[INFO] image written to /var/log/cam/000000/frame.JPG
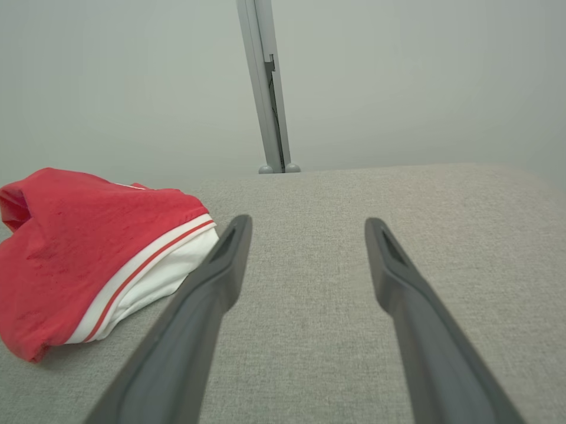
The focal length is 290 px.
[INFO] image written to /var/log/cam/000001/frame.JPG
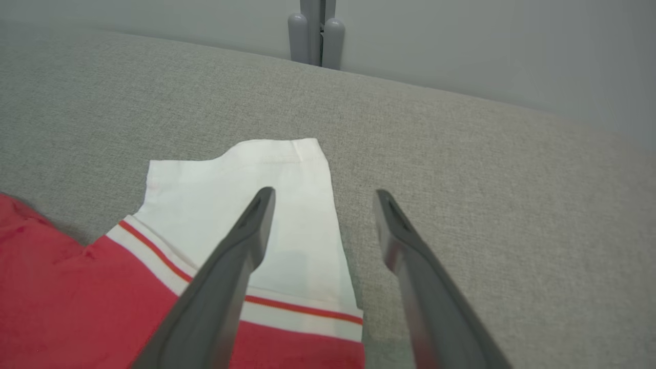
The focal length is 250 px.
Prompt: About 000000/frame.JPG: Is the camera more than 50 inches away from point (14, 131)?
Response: no

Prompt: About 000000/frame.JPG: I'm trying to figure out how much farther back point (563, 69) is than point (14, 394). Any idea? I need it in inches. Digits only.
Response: 11.8

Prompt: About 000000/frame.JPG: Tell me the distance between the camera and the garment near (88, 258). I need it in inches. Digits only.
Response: 9.3

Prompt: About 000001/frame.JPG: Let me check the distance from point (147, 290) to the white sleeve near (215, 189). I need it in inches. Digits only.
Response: 2.8

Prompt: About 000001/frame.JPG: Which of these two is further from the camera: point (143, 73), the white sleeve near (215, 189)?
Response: point (143, 73)

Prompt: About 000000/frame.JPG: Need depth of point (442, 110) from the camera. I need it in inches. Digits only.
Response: 24.1

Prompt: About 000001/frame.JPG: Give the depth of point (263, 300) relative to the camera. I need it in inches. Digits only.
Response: 5.8

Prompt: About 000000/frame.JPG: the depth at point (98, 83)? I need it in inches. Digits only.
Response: 27.7

